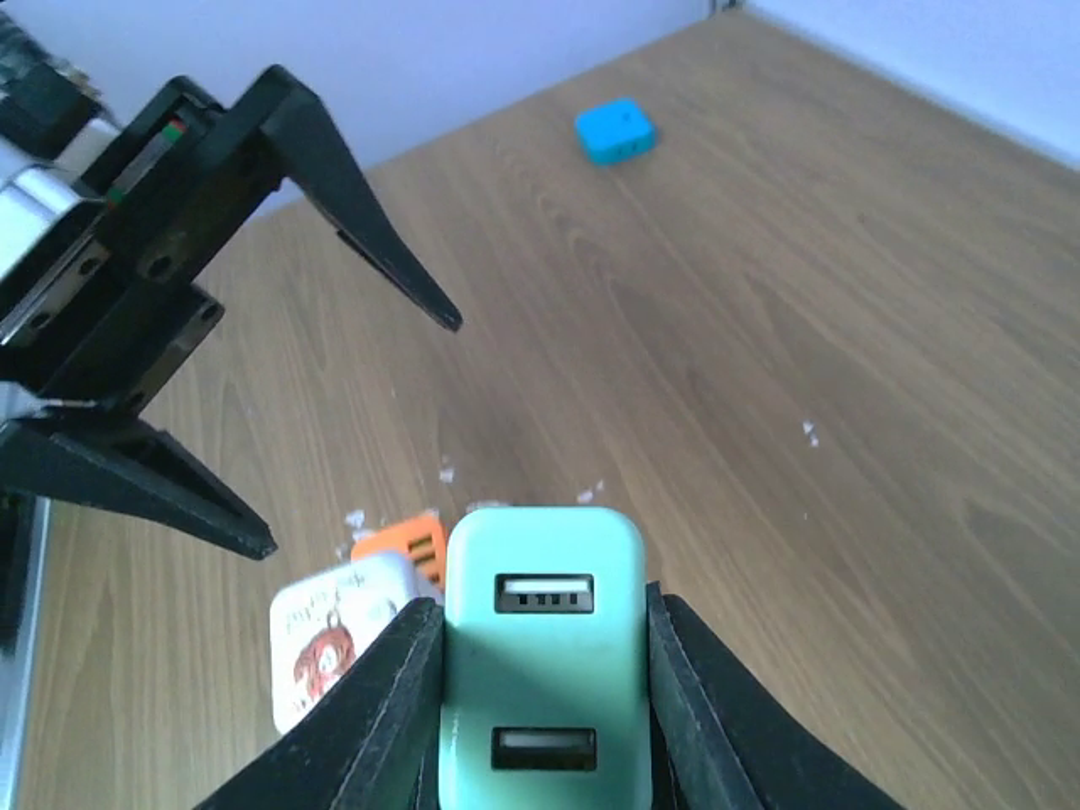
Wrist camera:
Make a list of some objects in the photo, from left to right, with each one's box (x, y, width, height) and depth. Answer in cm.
1. white box: [270, 552, 174, 182], 24.2 cm
2. orange plastic block: [351, 513, 96, 78], 32.5 cm
3. blue block: [575, 98, 81, 67], 53.7 cm

